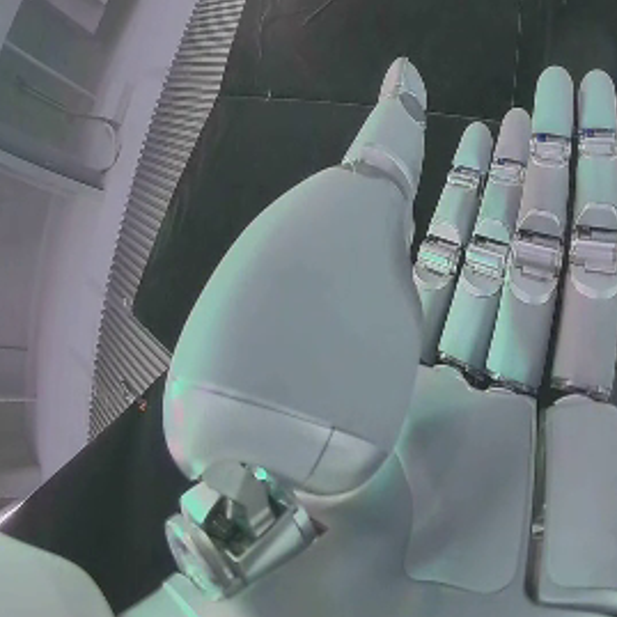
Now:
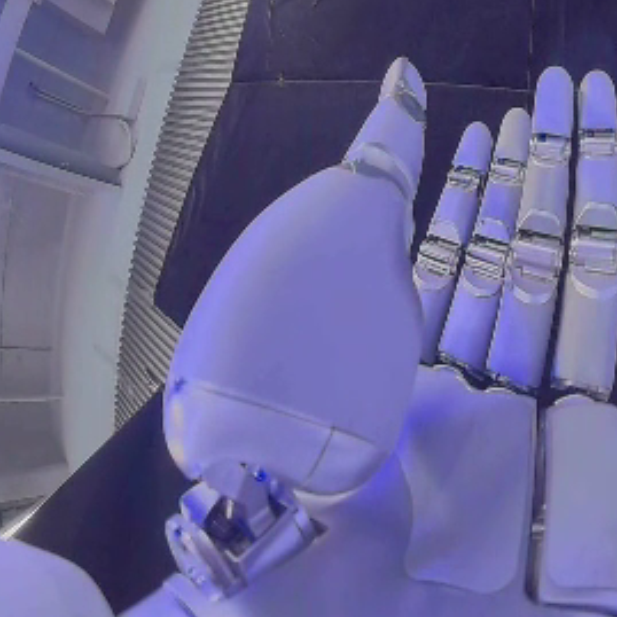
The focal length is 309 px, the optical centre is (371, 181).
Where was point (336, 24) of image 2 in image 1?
[325, 45]
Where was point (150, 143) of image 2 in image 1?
[134, 149]
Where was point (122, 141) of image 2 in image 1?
[107, 144]
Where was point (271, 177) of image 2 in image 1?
[255, 194]
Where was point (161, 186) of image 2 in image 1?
[143, 194]
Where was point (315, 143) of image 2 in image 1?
[301, 161]
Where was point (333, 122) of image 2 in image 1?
[319, 143]
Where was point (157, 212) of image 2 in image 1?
[138, 219]
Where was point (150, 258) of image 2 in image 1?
[130, 265]
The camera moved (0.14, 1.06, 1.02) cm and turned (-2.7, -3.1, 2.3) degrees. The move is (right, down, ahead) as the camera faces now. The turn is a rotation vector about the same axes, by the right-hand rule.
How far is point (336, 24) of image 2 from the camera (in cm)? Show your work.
In image 1: (325, 45)
Lens distortion: too large to triangulate
Depth by eye ~ 89.7 cm
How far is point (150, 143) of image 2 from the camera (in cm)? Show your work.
In image 1: (134, 149)
Lens distortion: too large to triangulate
Depth by eye ~ 140.7 cm
